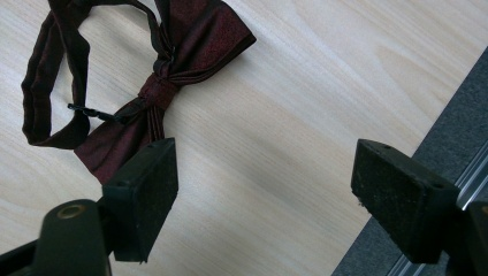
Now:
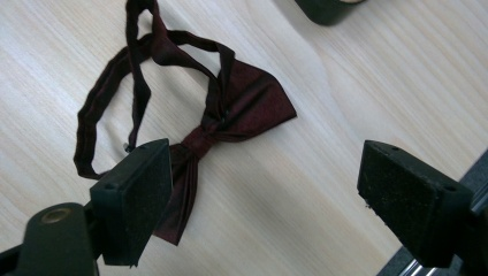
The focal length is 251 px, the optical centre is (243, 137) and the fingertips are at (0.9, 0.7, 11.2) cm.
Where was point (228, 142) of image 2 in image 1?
[188, 84]
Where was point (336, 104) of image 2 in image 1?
[304, 21]
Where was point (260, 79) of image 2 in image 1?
[207, 7]
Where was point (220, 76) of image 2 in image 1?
[158, 10]
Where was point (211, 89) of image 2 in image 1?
[151, 26]
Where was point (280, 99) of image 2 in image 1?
[232, 23]
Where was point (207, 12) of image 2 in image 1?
out of view
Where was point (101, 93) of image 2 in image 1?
[44, 61]
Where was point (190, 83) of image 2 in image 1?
[139, 33]
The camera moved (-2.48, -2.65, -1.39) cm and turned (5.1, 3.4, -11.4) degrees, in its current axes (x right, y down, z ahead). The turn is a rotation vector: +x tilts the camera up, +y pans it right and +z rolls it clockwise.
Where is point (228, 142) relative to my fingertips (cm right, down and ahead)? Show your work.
Match in image 1: (188, 84)
Lens distortion: small
Without the rotation = (188, 84) rotated by (-5.1, -3.4, 11.4) degrees = (183, 95)
Disparity in y = 95 − 142 = -47 px
Pixels from centre = 95 − 137 = -42 px
Depth = (focal length × move down − pixels from centre × move ahead) ÷ disparity = (251 × (-2.65) − (-42) × (-1.39)) ÷ (-47) = (-665.15 − 58.38) ÷ (-47) = -723.53 ÷ (-47) = 15.4 cm
Right of the camera = (x − centre x) × depth ÷ focal length = (228 − 243) × 15.4 ÷ 251 = -0.9 cm
Down from the camera = (y − centre y) × depth ÷ focal length = (142 − 137) × 15.4 ÷ 251 = 0.3 cm
Offset = (right, down, depth) − fingertips = (-0.9, 0.3, 15.4) − (0.9, 0.7, 11.2) = (-1.8, -0.4, 4.2) cm
Between the fingers? no
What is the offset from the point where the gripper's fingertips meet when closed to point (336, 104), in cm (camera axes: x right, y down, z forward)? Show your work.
Match in image 1: (304, 21)
Lens distortion: small
Without the rotation = (304, 21) rotated by (-5.1, -3.4, 11.4) degrees = (305, 60)
Disparity in y = 60 − 104 = -44 px
Pixels from centre = 60 − 137 = -77 px
Depth = (focal length × move down − pixels from centre × move ahead) ÷ disparity = (251 × (-2.65) − (-77) × (-1.39)) ÷ (-44) = (-665.15 − 107.03) ÷ (-44) = -772.18 ÷ (-44) = 17.5 cm
Right of the camera = (x − centre x) × depth ÷ focal length = (336 − 243) × 17.5 ÷ 251 = 6.5 cm
Down from the camera = (y − centre y) × depth ÷ focal length = (104 − 137) × 17.5 ÷ 251 = -2.3 cm
Offset = (right, down, depth) − fingertips = (6.5, -2.3, 17.5) − (0.9, 0.7, 11.2) = (5.6, -3.0, 6.3) cm
Between the fingers? no
